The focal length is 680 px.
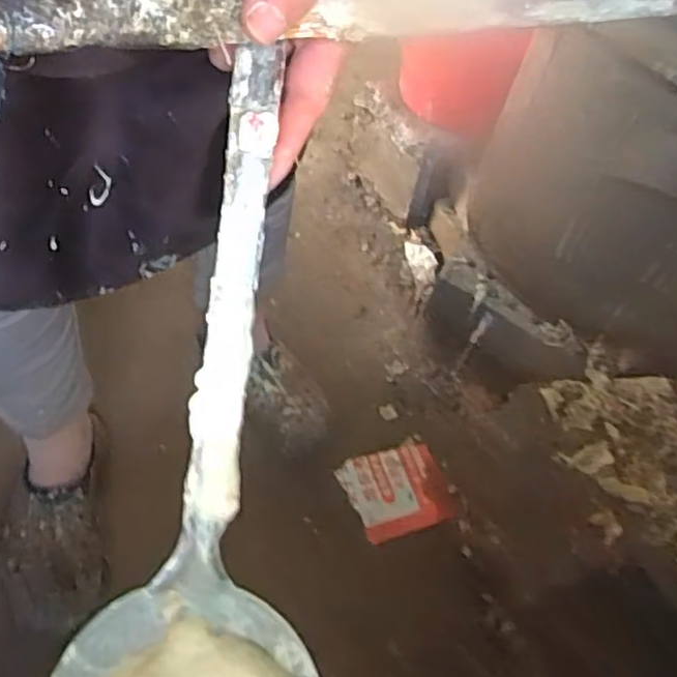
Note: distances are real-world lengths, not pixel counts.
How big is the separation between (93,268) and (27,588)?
37.6cm

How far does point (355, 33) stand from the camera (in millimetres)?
238

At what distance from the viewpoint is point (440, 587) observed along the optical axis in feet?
2.909

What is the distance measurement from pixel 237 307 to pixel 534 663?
0.731m

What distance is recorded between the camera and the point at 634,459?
30.62 inches

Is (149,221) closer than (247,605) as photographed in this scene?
No

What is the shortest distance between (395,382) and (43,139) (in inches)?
26.02

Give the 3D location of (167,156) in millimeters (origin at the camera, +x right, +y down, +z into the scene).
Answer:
(-136, -145, 509)

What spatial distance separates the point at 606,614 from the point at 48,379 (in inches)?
26.91

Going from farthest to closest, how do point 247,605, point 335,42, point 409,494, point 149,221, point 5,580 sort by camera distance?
point 409,494 → point 5,580 → point 149,221 → point 247,605 → point 335,42

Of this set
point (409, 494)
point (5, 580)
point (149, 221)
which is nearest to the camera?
point (149, 221)

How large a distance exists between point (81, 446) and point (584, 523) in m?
0.541

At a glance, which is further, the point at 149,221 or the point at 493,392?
the point at 493,392

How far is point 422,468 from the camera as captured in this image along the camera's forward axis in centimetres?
94.7

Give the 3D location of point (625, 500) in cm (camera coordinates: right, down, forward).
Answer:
(27.5, 14.1, 74.2)

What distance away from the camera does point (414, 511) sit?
91.4 centimetres

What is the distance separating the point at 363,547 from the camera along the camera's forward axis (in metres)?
0.898

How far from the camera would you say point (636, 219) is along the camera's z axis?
28.04 inches

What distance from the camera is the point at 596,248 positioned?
29.73 inches

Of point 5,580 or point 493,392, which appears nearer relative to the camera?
point 5,580

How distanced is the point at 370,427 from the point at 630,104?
0.544 metres

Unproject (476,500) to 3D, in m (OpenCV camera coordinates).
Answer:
(0.166, 0.181, 0.933)

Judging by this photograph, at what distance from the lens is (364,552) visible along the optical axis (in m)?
0.895
